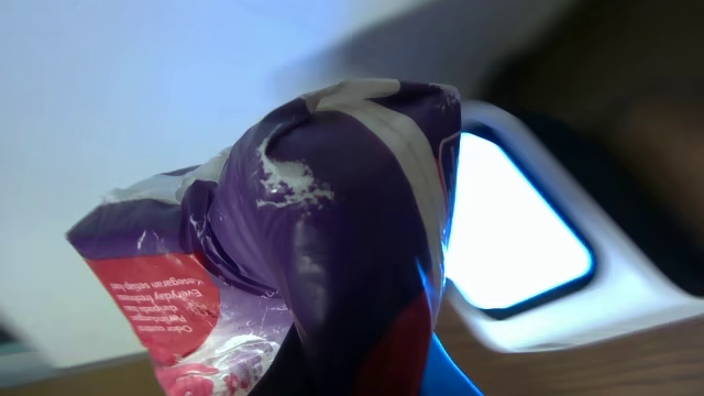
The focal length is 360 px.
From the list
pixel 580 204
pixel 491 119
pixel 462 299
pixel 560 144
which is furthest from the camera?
pixel 560 144

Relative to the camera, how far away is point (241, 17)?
0.172 meters

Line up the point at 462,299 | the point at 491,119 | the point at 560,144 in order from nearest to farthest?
the point at 491,119
the point at 462,299
the point at 560,144

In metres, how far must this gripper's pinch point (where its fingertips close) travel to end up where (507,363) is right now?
0.193

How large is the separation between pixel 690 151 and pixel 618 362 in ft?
0.359

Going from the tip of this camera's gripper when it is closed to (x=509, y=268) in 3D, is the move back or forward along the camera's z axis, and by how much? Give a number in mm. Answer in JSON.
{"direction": "forward", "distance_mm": 63}

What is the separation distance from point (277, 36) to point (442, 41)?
98 mm

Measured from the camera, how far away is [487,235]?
16.3cm

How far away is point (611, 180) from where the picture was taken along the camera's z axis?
187 mm

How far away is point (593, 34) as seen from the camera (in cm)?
19.6

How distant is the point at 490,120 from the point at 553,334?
0.095m

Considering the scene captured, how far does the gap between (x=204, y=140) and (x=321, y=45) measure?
0.310 feet

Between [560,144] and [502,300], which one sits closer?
[502,300]

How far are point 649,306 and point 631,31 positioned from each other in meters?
0.140

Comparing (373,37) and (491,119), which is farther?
(373,37)

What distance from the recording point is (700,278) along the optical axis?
0.157 m

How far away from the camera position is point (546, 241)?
0.144m

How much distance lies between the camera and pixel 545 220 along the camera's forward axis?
143 mm

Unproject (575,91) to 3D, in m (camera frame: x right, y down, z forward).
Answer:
(0.130, -0.060, 0.203)

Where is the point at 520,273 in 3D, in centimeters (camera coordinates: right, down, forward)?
(7.5, 3.3, 15.4)

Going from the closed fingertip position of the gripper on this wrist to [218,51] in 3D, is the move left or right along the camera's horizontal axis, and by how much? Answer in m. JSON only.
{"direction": "left", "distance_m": 0.066}

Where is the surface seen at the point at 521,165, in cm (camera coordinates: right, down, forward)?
(7.3, -1.3, 15.0)

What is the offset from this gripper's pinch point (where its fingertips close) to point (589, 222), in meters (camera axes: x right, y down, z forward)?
(0.091, -0.025, 0.040)

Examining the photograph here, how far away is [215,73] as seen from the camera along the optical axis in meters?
0.189

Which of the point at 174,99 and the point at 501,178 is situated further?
the point at 174,99

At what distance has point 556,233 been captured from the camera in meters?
0.141

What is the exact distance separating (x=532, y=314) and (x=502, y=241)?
0.108ft
